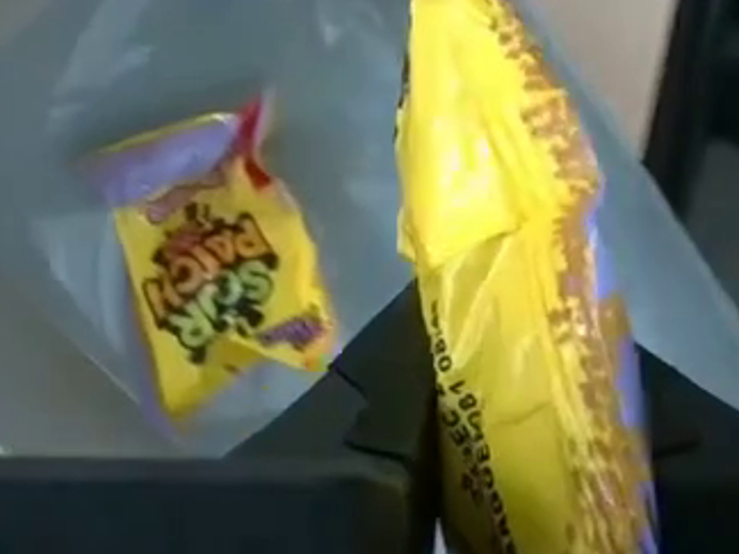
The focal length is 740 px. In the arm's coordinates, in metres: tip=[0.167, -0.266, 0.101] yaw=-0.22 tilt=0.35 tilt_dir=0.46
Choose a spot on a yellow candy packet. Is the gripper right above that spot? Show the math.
Yellow candy packet: at (518, 272)
Spot straight below the gripper: (353, 203)
Offset right in the picture ≈ -0.013 m (as if seen from straight overhead; perspective puts the point's pixel right of the landing spot)
Offset up in the picture ≈ 0.019 m (as if seen from straight overhead; perspective puts the point's pixel below the landing spot)
Picture right, in the arm's axes = (cos(yaw), sin(yaw)) = (cos(-0.22), sin(-0.22)) = (0.976, -0.218)
Picture up, in the arm's axes = (-sin(yaw), cos(yaw)) = (0.218, 0.976)
Move = offset right * picture right + offset up * picture up = -0.013 * (0.976, -0.218) + 0.019 * (0.218, 0.976) = (-0.009, 0.021) m
Target = tip + move = (0.167, -0.266) + (-0.009, 0.021) = (0.158, -0.245) m
Distance to move = sqrt((-0.009)^2 + 0.021^2) = 0.023 m
Lined up (within 0.02 m)? 0.023 >= 0.02, so no
